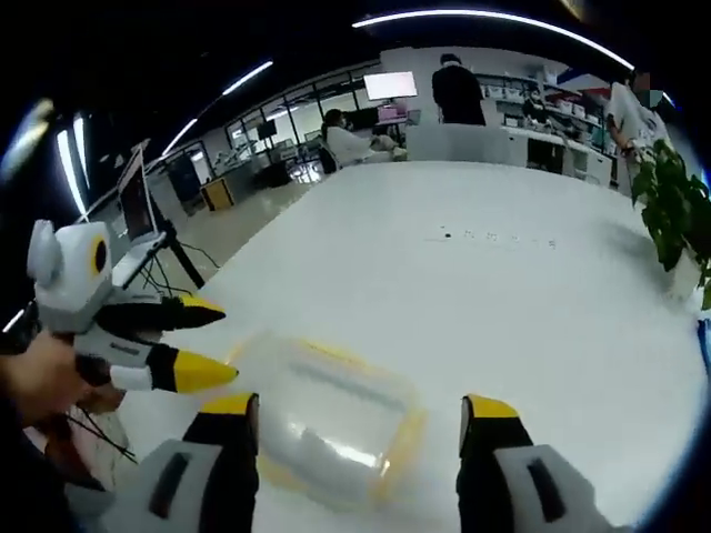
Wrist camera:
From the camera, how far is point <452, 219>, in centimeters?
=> 44.0 cm
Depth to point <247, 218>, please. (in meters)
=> 3.288 m
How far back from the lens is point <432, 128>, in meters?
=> 0.772 m
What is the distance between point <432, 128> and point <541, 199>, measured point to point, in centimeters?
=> 55.8 cm
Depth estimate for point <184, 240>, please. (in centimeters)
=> 352.2 cm
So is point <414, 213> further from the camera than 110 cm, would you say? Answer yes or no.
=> No
